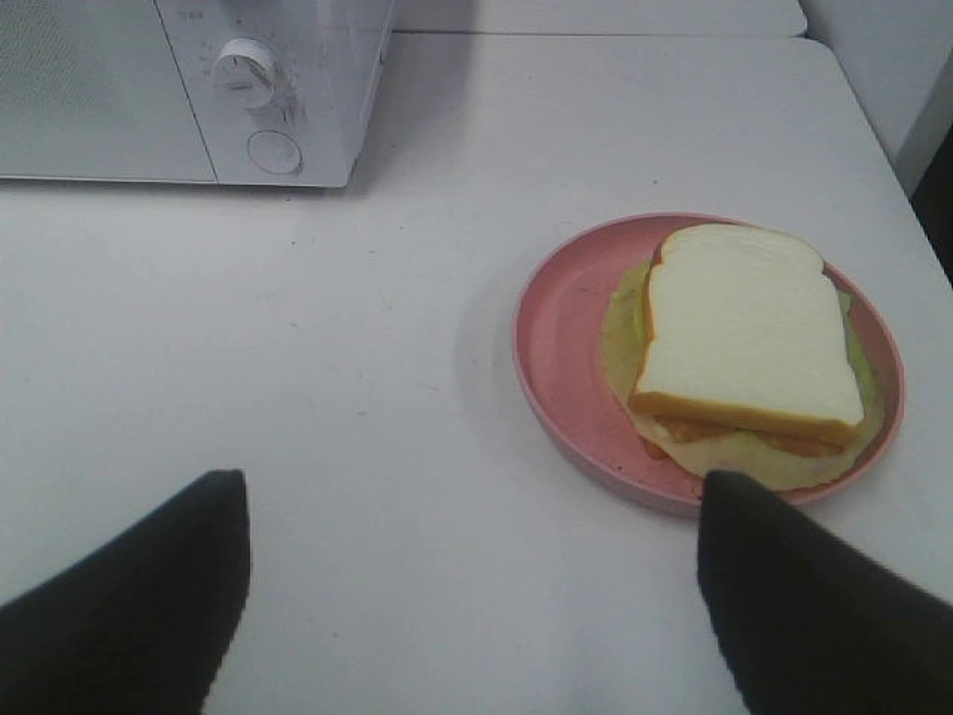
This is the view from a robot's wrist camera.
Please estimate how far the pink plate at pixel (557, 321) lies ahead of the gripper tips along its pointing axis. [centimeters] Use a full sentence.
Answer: The pink plate at pixel (557, 321) lies ahead of the gripper tips, along the gripper axis, by 32.6 cm.
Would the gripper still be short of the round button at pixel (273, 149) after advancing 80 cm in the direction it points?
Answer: no
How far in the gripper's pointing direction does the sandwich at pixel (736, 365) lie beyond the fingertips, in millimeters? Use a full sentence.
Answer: For the fingertips to be even with the sandwich at pixel (736, 365), the arm must advance 247 mm.
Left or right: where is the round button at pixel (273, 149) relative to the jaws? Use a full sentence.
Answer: From the hand's current position, the round button at pixel (273, 149) is to the left.
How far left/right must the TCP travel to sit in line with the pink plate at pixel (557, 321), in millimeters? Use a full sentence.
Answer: The lateral move that lines the hand up with the pink plate at pixel (557, 321) is 57 mm to the right.
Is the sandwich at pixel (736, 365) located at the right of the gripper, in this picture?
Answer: yes
